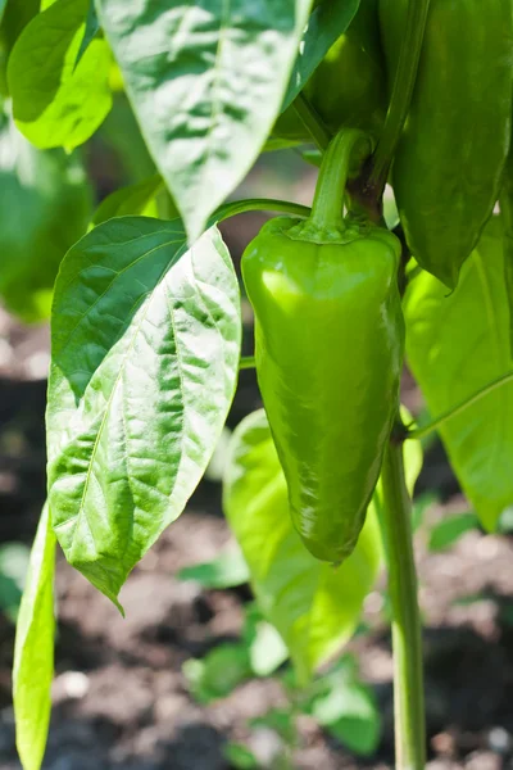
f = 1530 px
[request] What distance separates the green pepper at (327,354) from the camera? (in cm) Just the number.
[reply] 44.9
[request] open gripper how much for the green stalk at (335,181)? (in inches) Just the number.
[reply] 0.3
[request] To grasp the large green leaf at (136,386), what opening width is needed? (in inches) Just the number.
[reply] 2.1
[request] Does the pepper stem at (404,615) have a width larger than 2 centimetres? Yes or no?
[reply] no
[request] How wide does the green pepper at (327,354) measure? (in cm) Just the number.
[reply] 4.2
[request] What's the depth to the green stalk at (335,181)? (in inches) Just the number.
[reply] 17.9
